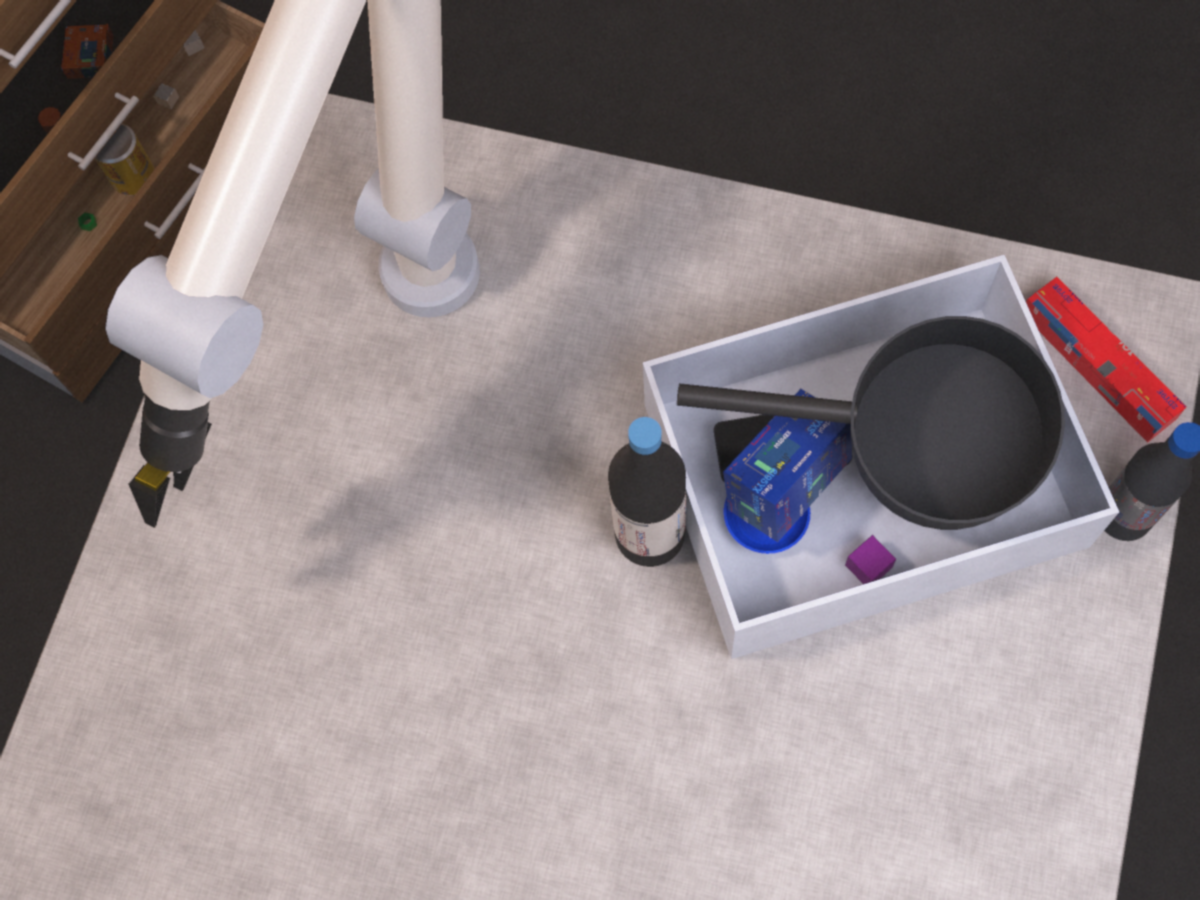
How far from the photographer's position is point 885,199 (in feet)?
8.972

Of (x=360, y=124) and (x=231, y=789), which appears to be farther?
(x=360, y=124)

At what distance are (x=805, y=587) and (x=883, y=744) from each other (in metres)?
0.181

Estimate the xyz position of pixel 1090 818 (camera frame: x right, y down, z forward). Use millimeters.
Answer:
(490, 368, 1601)

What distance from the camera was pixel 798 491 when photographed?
1610 mm

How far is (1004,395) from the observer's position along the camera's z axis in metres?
1.630

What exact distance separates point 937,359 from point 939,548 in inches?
8.14

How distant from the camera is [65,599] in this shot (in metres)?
1.729

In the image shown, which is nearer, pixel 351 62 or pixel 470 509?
pixel 470 509

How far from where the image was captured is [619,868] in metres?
1.605

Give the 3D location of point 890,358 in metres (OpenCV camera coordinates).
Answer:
(0.294, -0.093, 1.624)

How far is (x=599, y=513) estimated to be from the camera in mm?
1737

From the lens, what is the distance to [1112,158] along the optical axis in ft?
8.999

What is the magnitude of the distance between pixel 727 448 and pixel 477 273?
357mm

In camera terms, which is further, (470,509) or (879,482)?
(470,509)

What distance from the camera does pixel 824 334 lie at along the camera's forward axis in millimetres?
1728

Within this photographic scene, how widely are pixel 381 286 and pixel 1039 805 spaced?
91.3 centimetres
